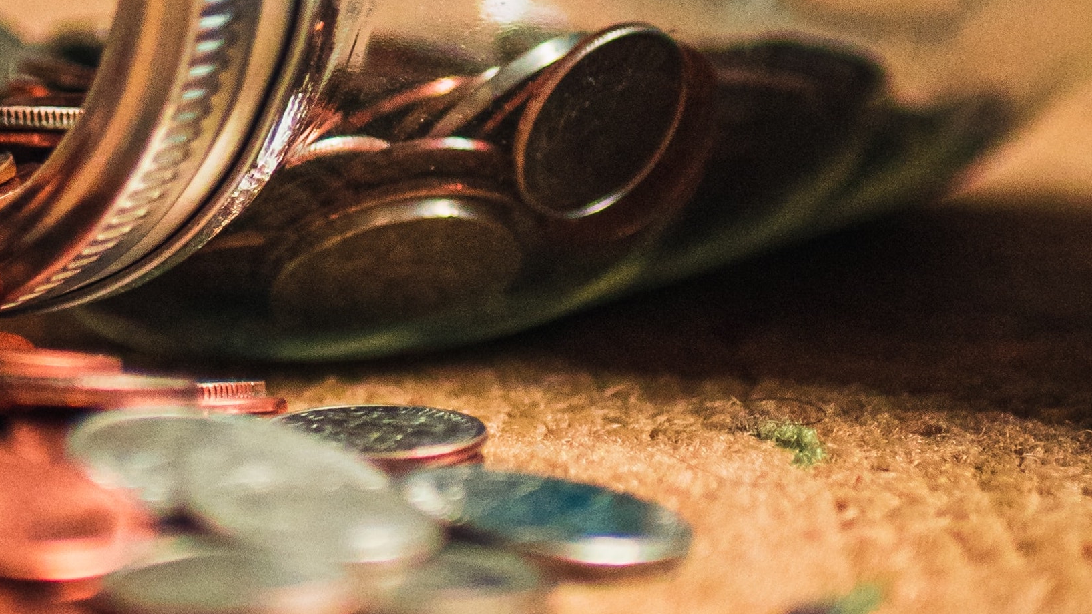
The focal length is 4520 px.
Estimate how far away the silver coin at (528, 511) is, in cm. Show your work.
Opposite edges: (399, 486), (690, 544)
Actual size ≈ 2.4 cm
Apparent size = √((690 − 399)² + (544 − 486)²) = 297 px
Depth = focal length × actual size / apparent size = 4520 × 2.4 / 297 = 36.5 cm
